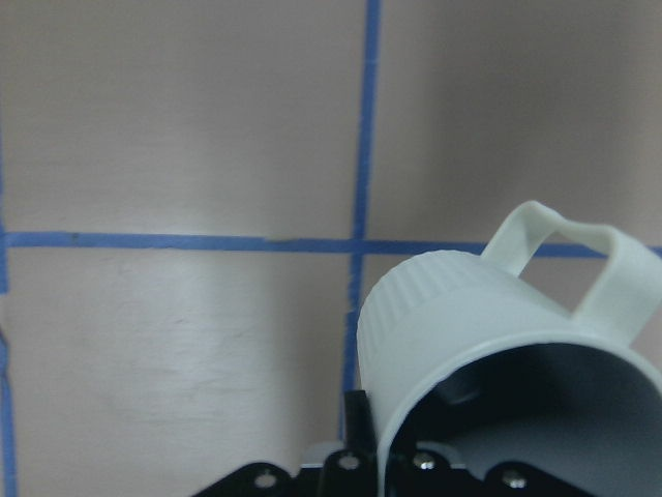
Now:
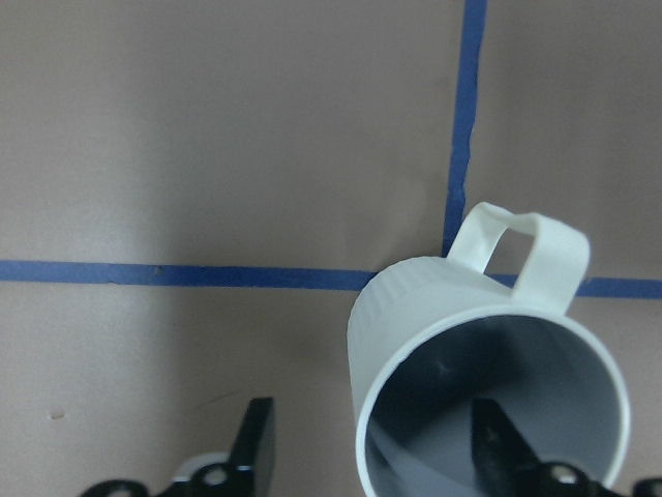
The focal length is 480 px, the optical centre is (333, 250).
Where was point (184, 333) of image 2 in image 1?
hidden
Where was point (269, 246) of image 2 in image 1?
hidden
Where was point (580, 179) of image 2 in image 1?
out of view
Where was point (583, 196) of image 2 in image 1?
out of view
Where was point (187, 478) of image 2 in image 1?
on the gripper
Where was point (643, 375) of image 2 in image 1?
out of view
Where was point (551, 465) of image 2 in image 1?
on the gripper
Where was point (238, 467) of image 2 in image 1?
on the gripper
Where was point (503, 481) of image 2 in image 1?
on the gripper
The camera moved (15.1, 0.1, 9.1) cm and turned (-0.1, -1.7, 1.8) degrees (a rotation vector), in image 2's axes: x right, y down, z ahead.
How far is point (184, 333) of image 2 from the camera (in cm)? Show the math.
Same point in image 1: hidden, so can't triangulate
Depth ≈ 24.8 cm
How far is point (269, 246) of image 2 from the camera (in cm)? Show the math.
Same point in image 1: hidden, so can't triangulate
Depth ≈ 24.3 cm
